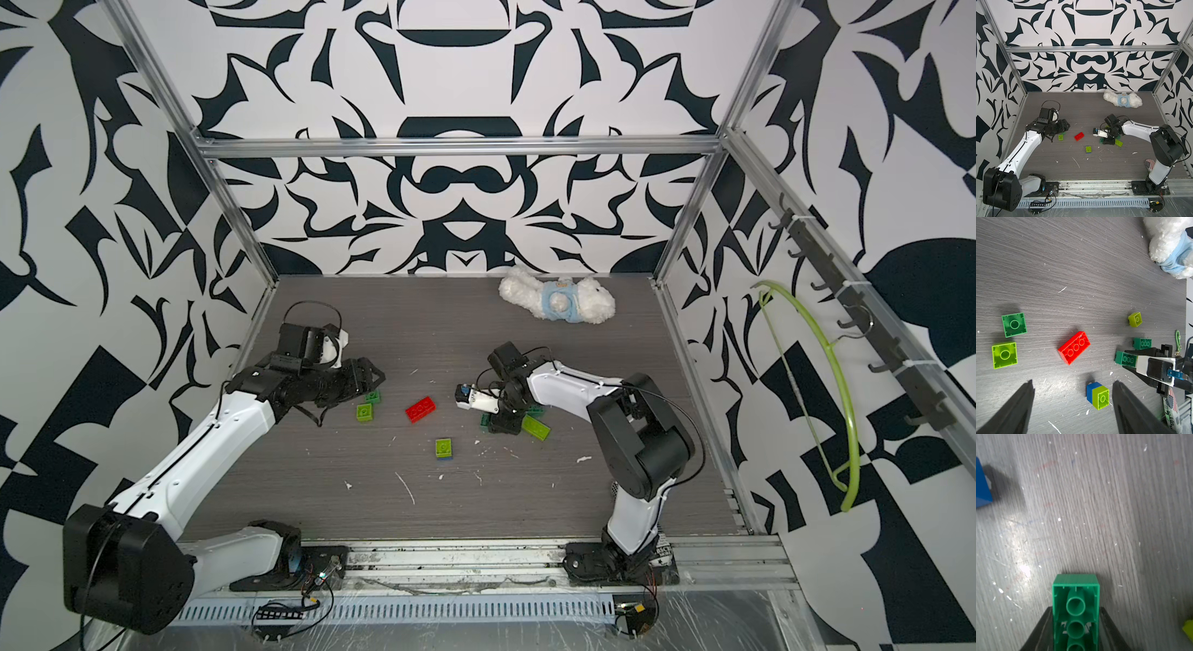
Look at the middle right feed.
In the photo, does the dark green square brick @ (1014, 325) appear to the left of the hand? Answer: yes
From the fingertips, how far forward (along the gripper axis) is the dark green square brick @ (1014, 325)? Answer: About 0.108 m, forward only.
